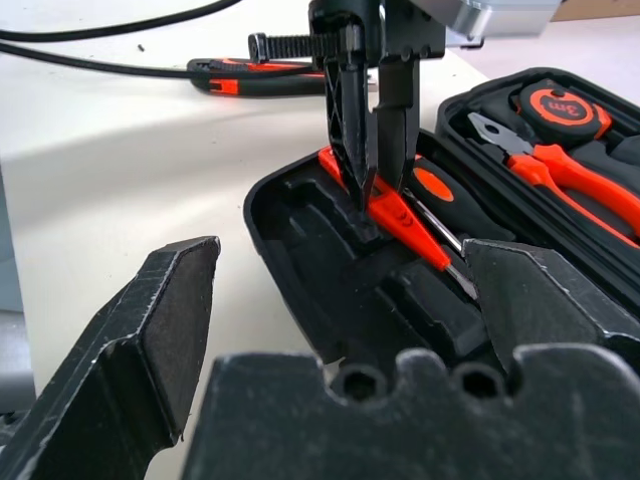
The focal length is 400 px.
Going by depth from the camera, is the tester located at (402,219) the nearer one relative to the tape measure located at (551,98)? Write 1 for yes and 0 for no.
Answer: 1
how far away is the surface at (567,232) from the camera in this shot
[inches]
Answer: 8.5
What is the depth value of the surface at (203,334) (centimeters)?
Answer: 8.7
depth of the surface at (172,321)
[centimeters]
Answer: 6.9
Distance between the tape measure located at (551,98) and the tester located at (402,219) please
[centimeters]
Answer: 17.6
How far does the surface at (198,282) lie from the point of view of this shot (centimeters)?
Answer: 8.6
